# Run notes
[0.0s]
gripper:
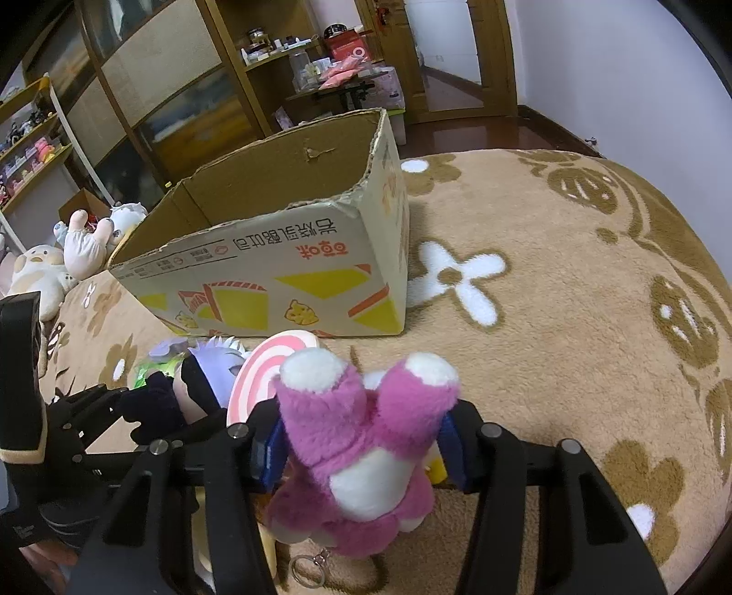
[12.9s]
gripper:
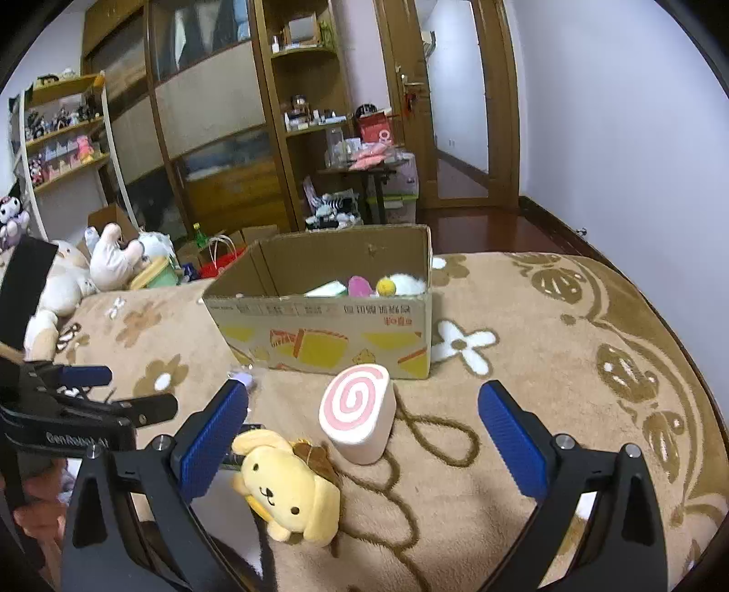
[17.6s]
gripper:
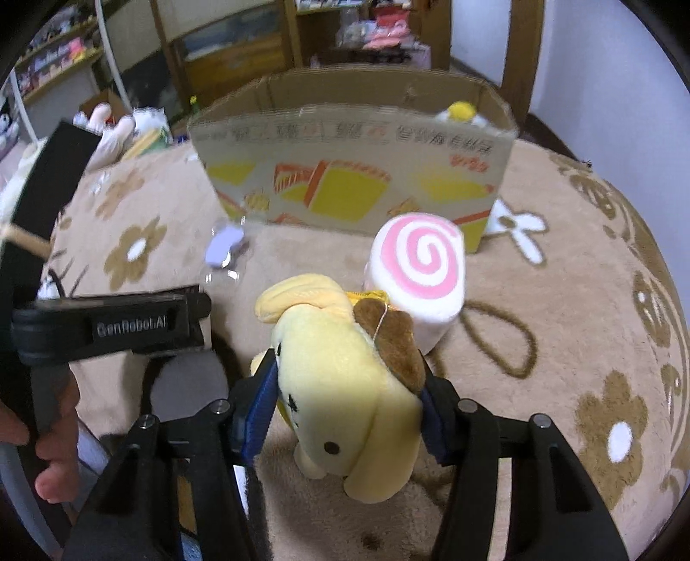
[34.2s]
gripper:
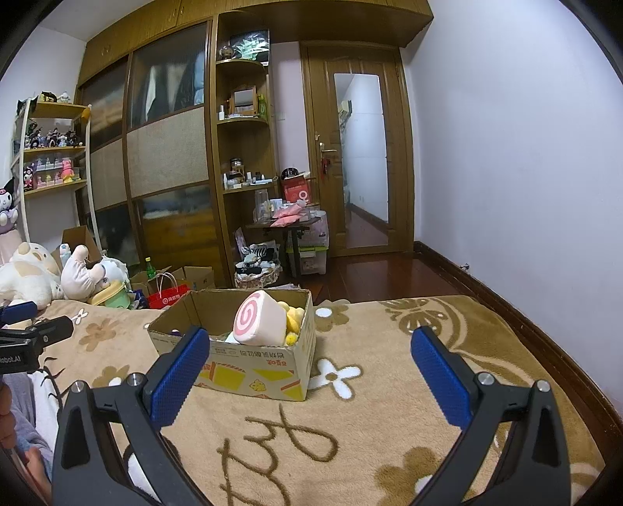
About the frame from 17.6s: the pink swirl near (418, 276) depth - 0.134 m
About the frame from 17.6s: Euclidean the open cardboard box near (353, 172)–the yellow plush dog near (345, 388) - 0.140 m
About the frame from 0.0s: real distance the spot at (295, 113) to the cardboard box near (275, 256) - 1.462 m
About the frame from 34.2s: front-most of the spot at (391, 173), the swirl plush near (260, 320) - The swirl plush near (260, 320)
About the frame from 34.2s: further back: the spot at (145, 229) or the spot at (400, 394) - The spot at (145, 229)
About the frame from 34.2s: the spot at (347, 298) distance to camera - 1.490 m
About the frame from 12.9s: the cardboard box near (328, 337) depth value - 0.272 m
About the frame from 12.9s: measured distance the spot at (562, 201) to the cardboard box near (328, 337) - 1.788 m
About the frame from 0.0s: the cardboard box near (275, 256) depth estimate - 0.140 m
